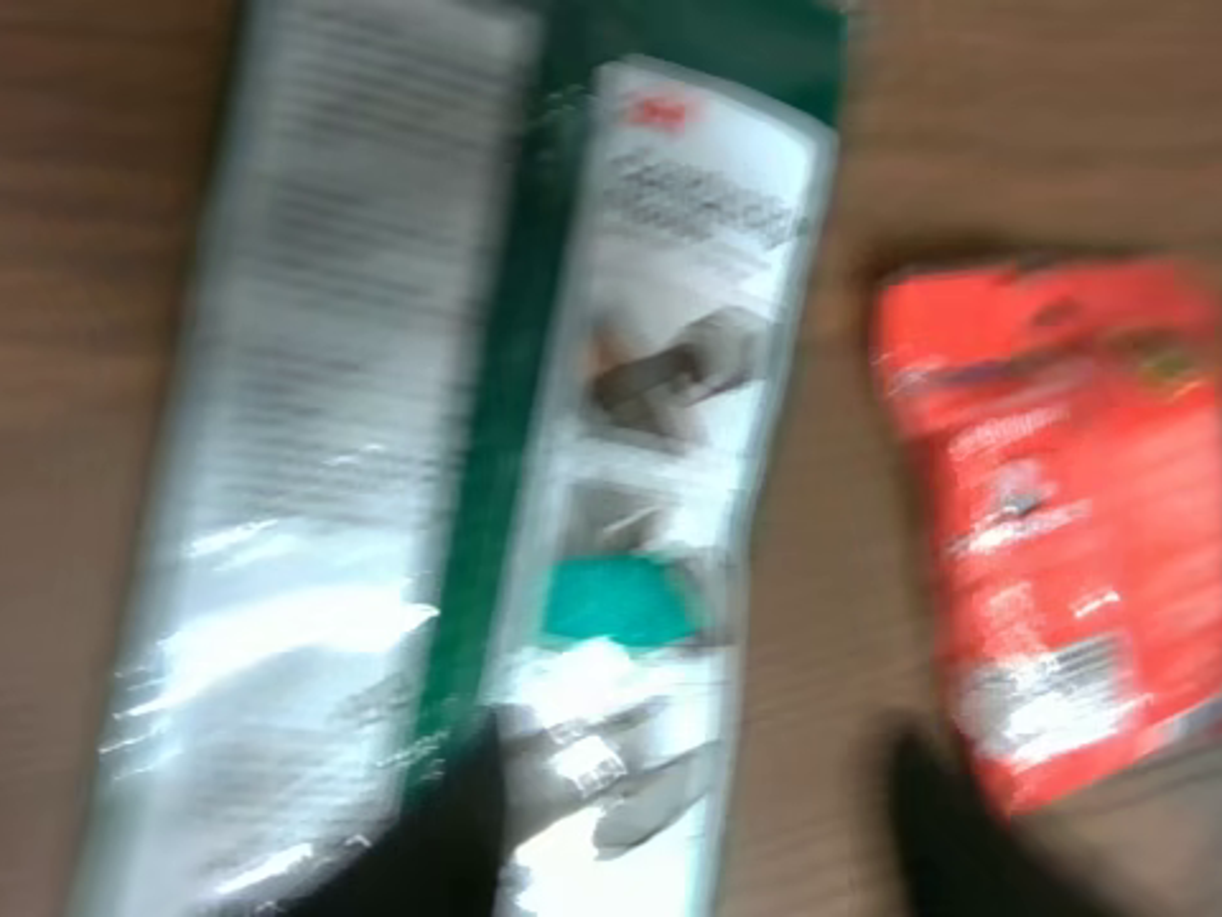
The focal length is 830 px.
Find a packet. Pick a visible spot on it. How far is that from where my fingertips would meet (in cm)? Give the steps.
Where the fingertips would meet: pixel (684, 753), depth ≈ 9.5 cm
Packet: pixel (1055, 365), depth ≈ 22.0 cm
Forward = object depth - fingertip depth = 22.0 - 9.5 = 12.5 cm
Right of the fingertips ≈ 9.8 cm
Down from the fingertips ≈ -5.9 cm
Distance = √(forward² + right² + down²) = √(12.5² + 9.8² + (-5.9)²) = 16.9 cm
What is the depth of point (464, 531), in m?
0.190
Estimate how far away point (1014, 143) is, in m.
0.240
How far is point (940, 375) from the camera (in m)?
0.213
